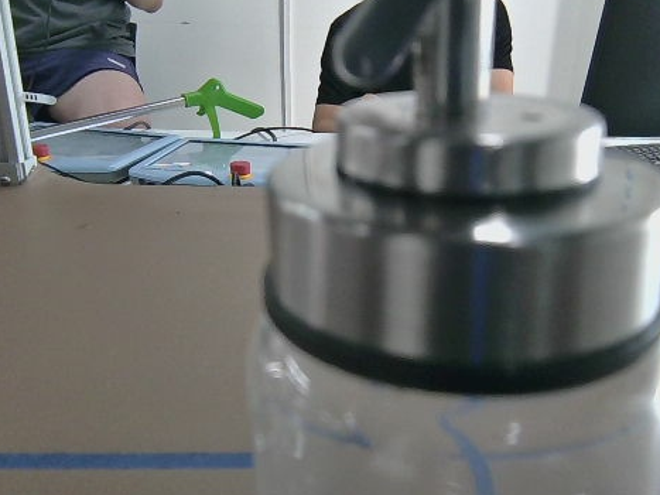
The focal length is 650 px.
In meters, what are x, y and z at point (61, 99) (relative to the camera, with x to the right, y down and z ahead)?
(-0.588, -0.325, 1.482)

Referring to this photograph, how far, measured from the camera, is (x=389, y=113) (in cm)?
36.8

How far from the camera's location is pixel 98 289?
1.504 feet

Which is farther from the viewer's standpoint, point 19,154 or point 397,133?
point 19,154

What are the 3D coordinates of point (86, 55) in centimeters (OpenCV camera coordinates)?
(-55.4, -43.9, 153.8)

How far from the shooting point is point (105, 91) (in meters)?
1.46

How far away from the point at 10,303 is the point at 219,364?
0.526 ft

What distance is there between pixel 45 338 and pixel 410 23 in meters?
0.28

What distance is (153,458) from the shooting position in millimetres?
303

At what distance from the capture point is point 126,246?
52.6 cm

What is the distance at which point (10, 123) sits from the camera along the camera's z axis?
24.44 inches

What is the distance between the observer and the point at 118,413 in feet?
1.09

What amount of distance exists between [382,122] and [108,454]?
0.21 meters

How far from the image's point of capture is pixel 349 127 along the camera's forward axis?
14.47 inches

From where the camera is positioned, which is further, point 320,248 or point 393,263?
point 320,248

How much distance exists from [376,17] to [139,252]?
1.031 ft

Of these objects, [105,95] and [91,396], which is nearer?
[91,396]
